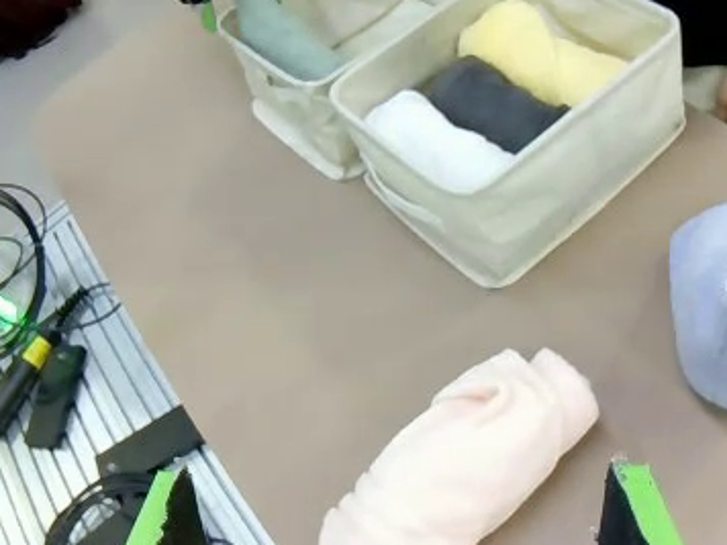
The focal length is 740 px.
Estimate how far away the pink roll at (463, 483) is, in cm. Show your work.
Real span ≈ 10.1 cm
Edges: (402, 428), (504, 520)
Span in the image = sqrt((504 - 402)^2 + (520 - 428)^2) = 137 px
Depth = focal length * real span / span in the image = 740 * 10.1 / 137 = 54.6 cm
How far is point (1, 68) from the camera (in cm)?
313.4
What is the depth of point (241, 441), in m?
0.65
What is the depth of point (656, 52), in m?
0.60
